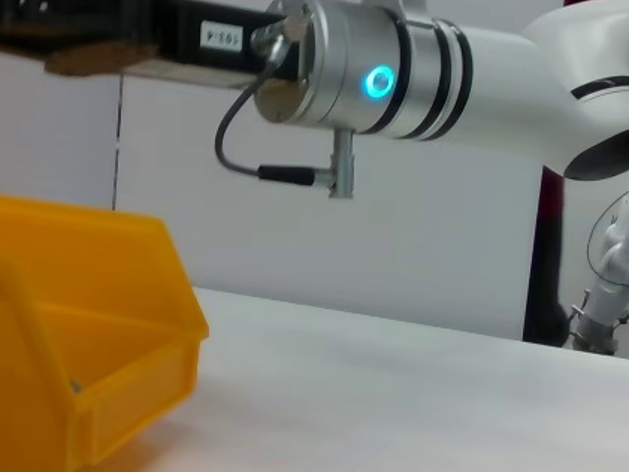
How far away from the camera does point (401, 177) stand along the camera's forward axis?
2.729 feet

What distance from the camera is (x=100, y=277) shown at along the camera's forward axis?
1.733 feet

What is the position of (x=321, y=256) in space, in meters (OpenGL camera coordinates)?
(0.007, -0.019, -0.859)

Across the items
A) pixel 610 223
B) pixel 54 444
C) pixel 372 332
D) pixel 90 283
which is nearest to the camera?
pixel 54 444

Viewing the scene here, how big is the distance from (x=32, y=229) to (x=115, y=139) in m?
0.35

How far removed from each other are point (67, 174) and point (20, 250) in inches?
12.65

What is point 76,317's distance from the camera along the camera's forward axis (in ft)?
1.74

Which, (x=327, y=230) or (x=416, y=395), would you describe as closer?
(x=416, y=395)

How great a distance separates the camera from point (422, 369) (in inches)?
27.20

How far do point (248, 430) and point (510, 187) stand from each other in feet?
1.25

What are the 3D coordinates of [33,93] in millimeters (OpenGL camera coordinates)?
(-261, 133, -836)

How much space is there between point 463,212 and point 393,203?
2.50 inches

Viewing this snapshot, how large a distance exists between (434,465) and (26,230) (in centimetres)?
27.3

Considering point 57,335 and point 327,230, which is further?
point 327,230

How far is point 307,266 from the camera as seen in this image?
2.832 ft

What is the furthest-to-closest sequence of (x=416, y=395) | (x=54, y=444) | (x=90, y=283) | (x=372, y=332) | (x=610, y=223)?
1. (x=610, y=223)
2. (x=372, y=332)
3. (x=416, y=395)
4. (x=90, y=283)
5. (x=54, y=444)

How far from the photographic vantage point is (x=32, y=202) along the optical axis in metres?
0.55

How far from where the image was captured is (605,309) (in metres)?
2.01

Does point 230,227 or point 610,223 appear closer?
point 230,227

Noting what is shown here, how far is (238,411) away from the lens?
574 mm

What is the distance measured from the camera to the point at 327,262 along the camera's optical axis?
0.86 meters

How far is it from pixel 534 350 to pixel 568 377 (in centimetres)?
6.3

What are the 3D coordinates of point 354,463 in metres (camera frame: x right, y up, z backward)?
(0.022, -0.126, -0.513)
